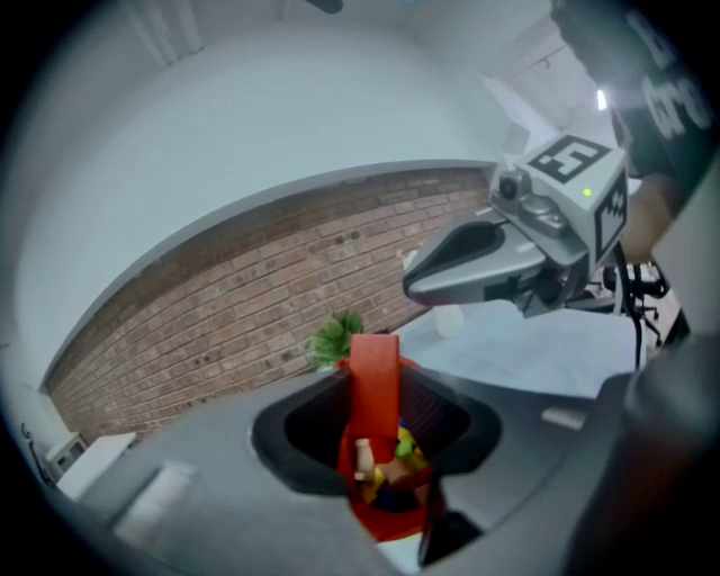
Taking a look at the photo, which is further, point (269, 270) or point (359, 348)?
point (269, 270)

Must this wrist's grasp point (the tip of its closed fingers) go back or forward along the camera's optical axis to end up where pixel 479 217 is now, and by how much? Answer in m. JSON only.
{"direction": "forward", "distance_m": 0.021}

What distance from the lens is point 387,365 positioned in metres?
0.102

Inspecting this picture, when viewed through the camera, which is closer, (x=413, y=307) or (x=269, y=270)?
(x=269, y=270)

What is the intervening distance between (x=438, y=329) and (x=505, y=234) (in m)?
0.489

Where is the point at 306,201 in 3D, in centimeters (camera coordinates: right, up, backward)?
(-24.4, 34.8, -63.0)

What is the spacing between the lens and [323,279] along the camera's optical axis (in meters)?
0.672

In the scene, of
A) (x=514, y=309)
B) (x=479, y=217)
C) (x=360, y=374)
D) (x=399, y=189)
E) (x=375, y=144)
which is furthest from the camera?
(x=399, y=189)

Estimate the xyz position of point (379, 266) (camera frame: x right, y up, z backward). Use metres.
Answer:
(0.060, 0.091, -0.738)

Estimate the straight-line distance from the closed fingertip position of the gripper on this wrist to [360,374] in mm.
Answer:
14

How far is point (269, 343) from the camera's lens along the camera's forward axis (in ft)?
2.027

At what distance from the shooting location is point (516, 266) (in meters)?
0.088

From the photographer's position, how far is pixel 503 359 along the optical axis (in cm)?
34.1

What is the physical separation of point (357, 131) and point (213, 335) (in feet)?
3.345

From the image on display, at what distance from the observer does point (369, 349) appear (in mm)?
107

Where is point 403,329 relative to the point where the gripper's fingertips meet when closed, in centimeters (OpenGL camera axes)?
(15.4, -13.2, -60.8)

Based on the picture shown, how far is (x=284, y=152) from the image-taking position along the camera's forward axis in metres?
0.470

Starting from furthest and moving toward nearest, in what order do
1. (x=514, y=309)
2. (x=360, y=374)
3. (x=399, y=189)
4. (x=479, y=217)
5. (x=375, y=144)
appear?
(x=399, y=189) > (x=375, y=144) > (x=514, y=309) > (x=479, y=217) > (x=360, y=374)

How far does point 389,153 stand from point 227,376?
1163 mm

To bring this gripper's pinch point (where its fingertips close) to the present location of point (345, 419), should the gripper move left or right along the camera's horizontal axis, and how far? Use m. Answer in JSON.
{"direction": "left", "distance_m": 0.021}

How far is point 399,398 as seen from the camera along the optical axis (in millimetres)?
96

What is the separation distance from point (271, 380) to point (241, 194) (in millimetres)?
736

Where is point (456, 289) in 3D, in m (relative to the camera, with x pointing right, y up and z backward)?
(0.065, -0.002, -0.113)

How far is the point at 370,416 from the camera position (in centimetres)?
9.4

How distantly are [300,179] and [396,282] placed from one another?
1.868 ft

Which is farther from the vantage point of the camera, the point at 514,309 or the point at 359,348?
the point at 514,309

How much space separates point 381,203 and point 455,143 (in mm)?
554
